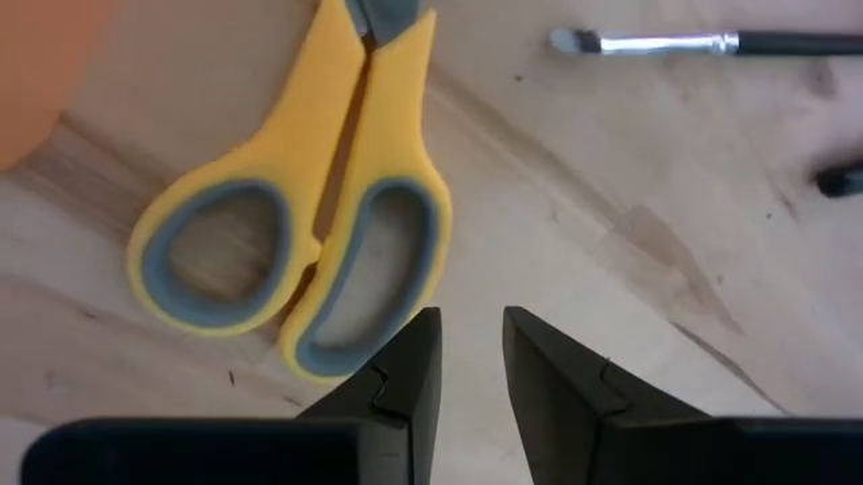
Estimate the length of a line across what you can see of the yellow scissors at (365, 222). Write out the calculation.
True span ≈ 6.1 cm
Opposite edges: (258, 133), (436, 281)
Apparent span = √((436 − 258)² + (281 − 133)²) = 231 px
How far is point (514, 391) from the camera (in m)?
0.096
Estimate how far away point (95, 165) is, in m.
0.098
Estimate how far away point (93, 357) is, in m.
0.117
